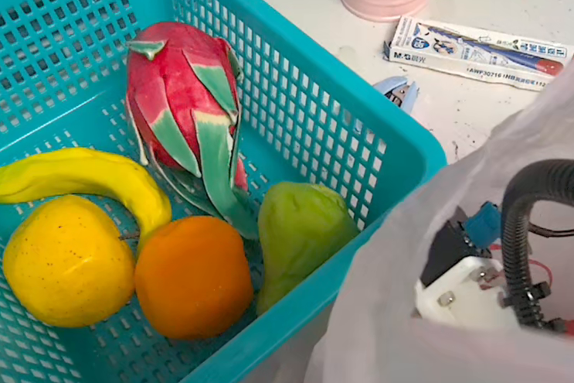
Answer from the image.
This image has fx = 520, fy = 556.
Set the gripper width for the orange located at x=195, y=291: how wide is it (metres)? Answer in a sentence.
=> The span of the orange located at x=195, y=291 from edge to edge is 0.069 m.
What's the depth of the orange located at x=195, y=291 in this frame (metres)? Answer in a sentence.
=> The orange located at x=195, y=291 lies at roughly 0.312 m from the camera.
Depth estimate for the banana, please. Give it in metres. Answer in a sentence.
=> Seen from the camera, the banana lies at a depth of 0.391 m.
Tell me the distance from the viewpoint to the dragon fruit located at x=180, y=62. Give it in metres. Answer in a sentence.
=> The depth at the dragon fruit located at x=180, y=62 is 0.366 m.
